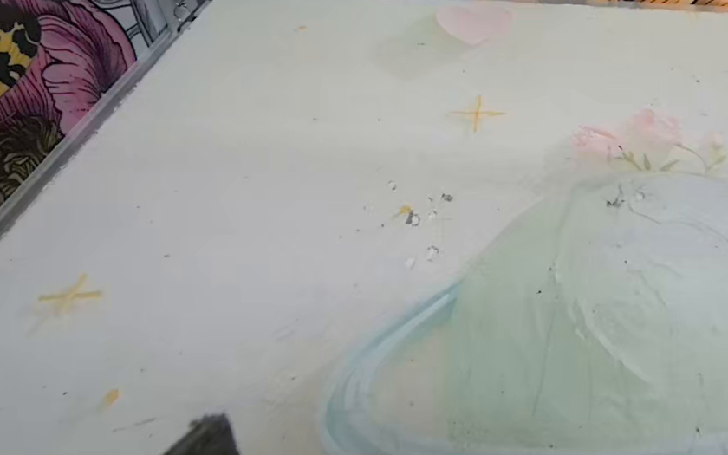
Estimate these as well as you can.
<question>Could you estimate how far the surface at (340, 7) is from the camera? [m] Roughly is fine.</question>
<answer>It's 0.42 metres away.</answer>
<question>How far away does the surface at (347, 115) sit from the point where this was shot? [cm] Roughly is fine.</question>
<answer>That's 34 centimetres.</answer>
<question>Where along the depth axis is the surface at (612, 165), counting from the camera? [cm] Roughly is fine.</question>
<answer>It's roughly 28 centimetres from the lens.</answer>
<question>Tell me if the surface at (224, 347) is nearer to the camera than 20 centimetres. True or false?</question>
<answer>False.</answer>
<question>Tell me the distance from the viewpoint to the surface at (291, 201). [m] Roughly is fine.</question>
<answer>It's 0.30 metres away.</answer>
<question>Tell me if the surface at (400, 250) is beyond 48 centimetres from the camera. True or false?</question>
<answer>False.</answer>
